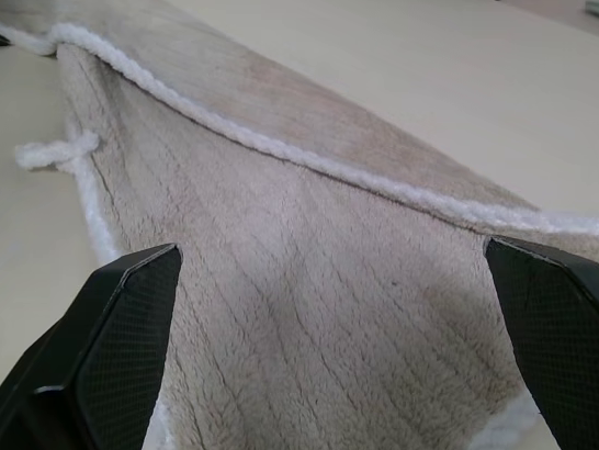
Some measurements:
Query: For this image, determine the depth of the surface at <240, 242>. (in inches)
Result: roughly 7.1 in
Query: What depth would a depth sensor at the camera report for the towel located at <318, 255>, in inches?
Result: roughly 7.0 in
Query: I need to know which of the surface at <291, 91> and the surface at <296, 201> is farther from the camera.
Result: the surface at <291, 91>
